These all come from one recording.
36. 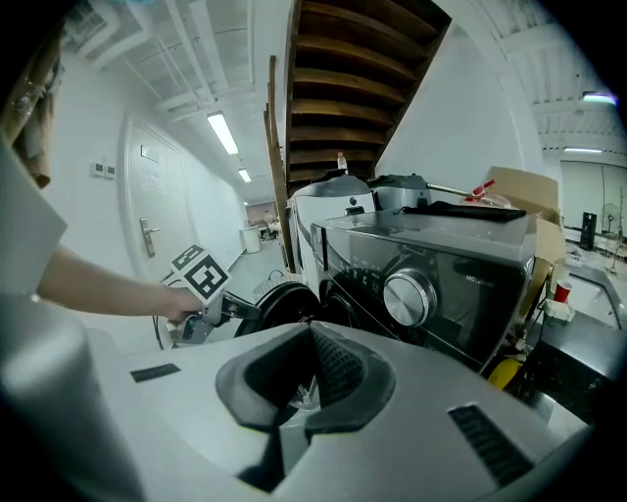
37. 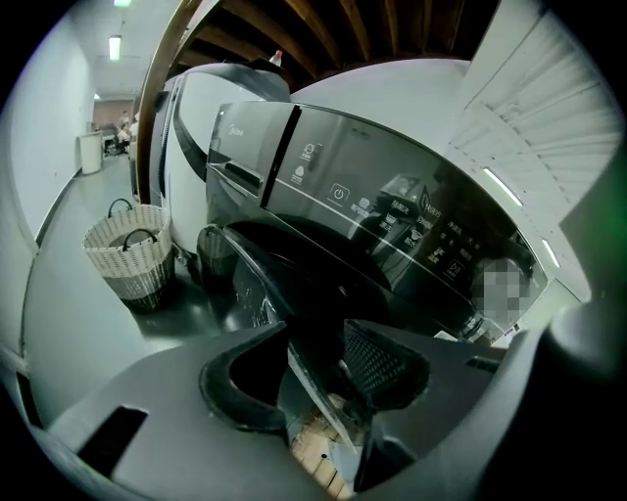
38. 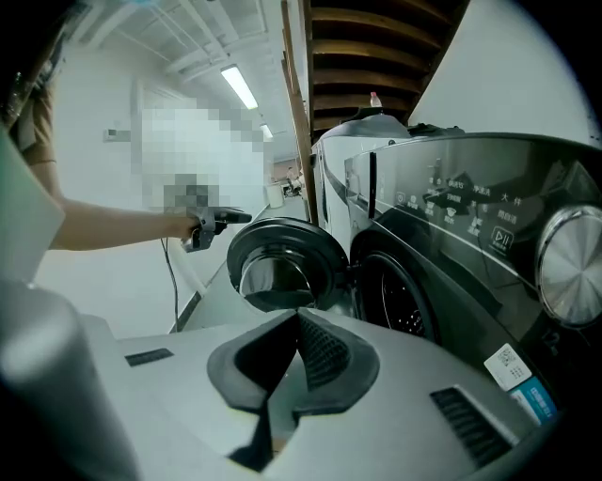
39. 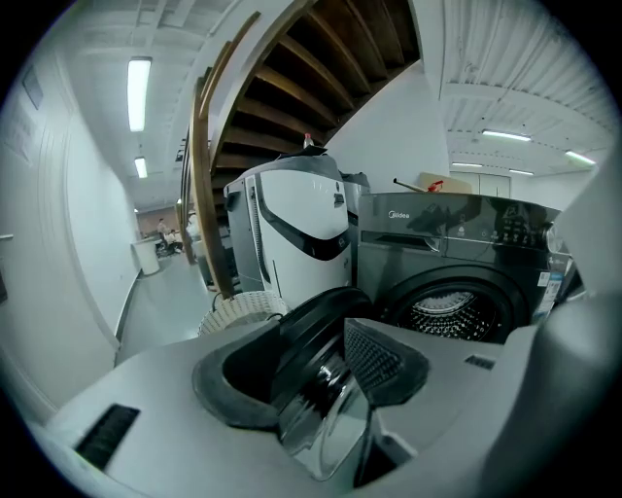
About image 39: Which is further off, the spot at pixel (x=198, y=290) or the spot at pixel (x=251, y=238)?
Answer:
the spot at pixel (x=198, y=290)
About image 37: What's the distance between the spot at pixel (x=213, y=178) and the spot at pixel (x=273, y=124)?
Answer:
0.18 m
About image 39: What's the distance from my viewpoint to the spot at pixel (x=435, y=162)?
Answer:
1.12 m
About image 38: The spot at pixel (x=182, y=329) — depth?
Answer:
0.84 m
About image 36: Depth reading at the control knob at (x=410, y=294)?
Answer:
0.13 m
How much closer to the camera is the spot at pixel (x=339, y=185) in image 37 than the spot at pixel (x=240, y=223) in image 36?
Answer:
4.13 m
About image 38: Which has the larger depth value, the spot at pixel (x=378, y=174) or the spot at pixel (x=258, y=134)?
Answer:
the spot at pixel (x=258, y=134)
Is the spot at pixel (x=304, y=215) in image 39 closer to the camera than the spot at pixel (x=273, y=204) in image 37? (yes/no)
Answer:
no
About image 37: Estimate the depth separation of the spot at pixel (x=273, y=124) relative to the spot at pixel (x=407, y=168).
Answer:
0.03 m
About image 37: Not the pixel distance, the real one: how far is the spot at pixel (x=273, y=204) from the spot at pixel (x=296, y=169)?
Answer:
0.05 m
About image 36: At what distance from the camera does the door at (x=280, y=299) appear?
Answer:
0.33 m
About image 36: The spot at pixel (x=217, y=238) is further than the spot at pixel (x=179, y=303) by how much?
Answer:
2.33 m
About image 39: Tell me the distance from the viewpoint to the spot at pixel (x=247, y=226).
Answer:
0.73 m
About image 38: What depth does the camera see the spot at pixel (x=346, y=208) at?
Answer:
0.74 m
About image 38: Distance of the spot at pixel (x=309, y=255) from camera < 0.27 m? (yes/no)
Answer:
no
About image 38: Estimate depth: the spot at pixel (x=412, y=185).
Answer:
0.14 m
